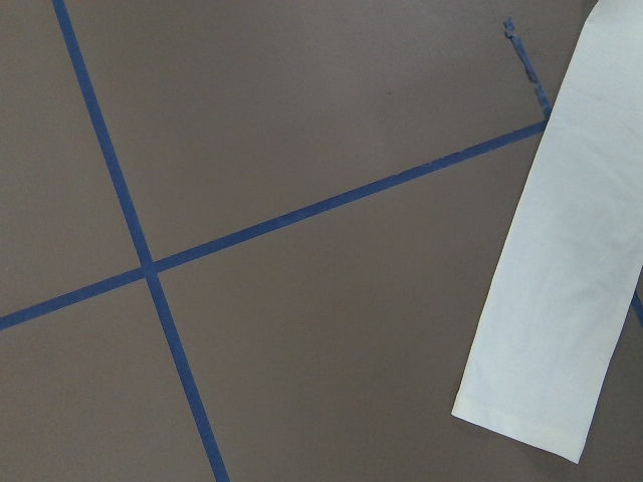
**Is the point at <102, 388> farther from the camera than the point at <525, 161>, or is it the other way around?**
The point at <525, 161>.

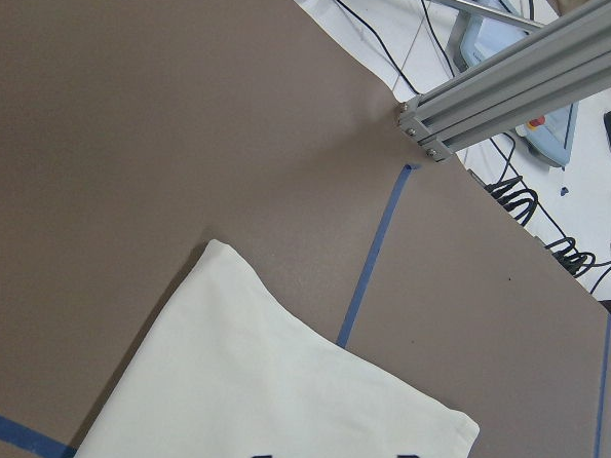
**Is the point at <48, 446> farther from the camera than the point at <243, 222>, or is it the other way around?**
The point at <243, 222>.

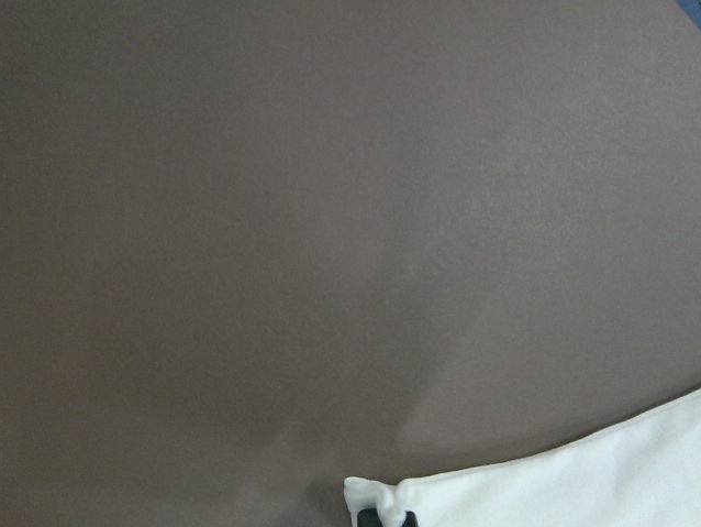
**Is the point at <566, 421> farther from the camera than the point at <184, 436>, or is it the other way around?**
The point at <566, 421>.

